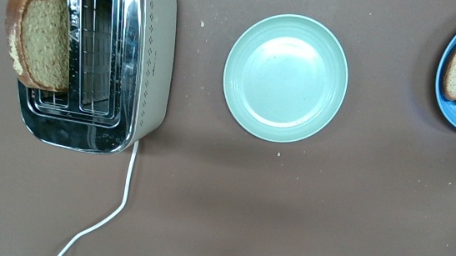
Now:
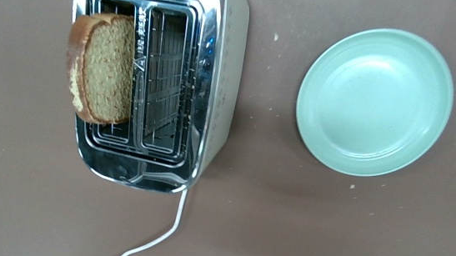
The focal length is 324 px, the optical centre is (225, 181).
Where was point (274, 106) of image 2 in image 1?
[206, 85]
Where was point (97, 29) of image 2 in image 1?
[32, 2]
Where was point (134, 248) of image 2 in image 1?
[85, 229]
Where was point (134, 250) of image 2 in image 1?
[85, 231]
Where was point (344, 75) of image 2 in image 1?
[262, 55]
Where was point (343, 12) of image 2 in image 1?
[256, 1]
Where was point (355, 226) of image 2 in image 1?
[285, 191]
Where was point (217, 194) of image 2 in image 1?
[160, 170]
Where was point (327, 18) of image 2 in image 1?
[244, 7]
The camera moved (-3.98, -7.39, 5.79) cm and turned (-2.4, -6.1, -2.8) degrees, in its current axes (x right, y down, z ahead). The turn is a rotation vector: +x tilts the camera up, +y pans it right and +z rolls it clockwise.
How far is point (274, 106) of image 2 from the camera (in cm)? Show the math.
Match in image 1: (206, 85)
Lens distortion: small
With the camera's turn undone = (206, 85) rotated by (2.4, 6.1, 2.8) degrees = (246, 70)
Parallax in y = 70 - 106 = -36 px
Pixels from centre = 70 - 181 = -111 px
Depth = (focal length · move down - pixels from centre · move ahead) / parallax = (324 · (-7.39) - (-111) · 5.79) / (-36) = (-2394.36 - (-642.69)) / (-36) = -1751.67 / (-36) = 48.7 cm
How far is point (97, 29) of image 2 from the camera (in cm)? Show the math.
Match in image 1: (32, 2)
Lens distortion: small
With the camera's turn undone = (32, 2) rotated by (2.4, 6.1, 2.8) degrees = (81, -14)
Parallax in y = -14 - 29 = -43 px
Pixels from centre = -14 - 181 = -195 px
Depth = (focal length · move down - pixels from centre · move ahead) / parallax = (324 · (-7.39) - (-195) · 5.79) / (-43) = (-2394.36 - (-1129.05)) / (-43) = -1265.31 / (-43) = 29.4 cm
